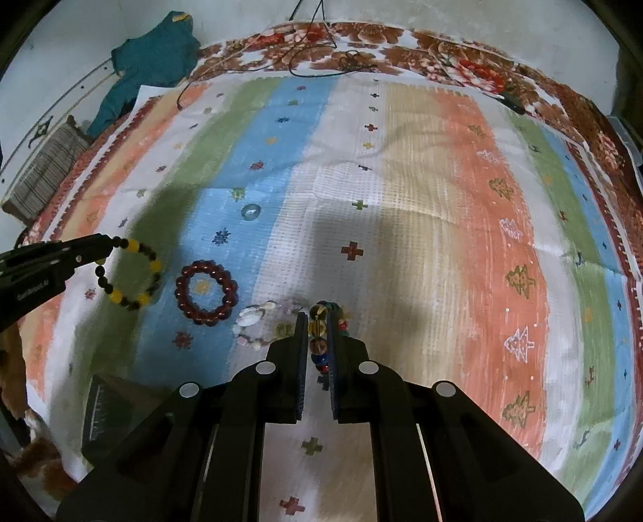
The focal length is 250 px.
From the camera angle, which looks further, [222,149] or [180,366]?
[222,149]

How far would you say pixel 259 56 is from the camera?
1.731 ft

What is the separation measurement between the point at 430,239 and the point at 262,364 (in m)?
0.206

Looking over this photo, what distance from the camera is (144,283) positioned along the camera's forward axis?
0.758 ft

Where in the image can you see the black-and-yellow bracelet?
(129, 277)

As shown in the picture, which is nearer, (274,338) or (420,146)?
(274,338)

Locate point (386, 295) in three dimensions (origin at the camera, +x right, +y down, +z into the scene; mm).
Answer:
(56, 28, 207)

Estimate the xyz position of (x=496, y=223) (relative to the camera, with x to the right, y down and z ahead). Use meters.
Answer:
(0.205, -0.045, 0.233)

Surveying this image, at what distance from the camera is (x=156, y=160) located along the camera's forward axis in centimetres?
34.4

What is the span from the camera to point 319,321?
0.404ft

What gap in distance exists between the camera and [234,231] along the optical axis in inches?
10.03

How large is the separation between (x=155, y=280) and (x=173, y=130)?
1.145ft

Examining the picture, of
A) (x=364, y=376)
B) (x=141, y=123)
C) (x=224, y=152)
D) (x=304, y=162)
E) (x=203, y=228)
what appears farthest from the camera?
(x=141, y=123)

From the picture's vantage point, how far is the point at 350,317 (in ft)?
0.661

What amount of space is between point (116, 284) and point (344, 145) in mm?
351

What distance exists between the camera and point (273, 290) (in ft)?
0.720

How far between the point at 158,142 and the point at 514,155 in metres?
0.662

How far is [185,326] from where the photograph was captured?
8.25 inches
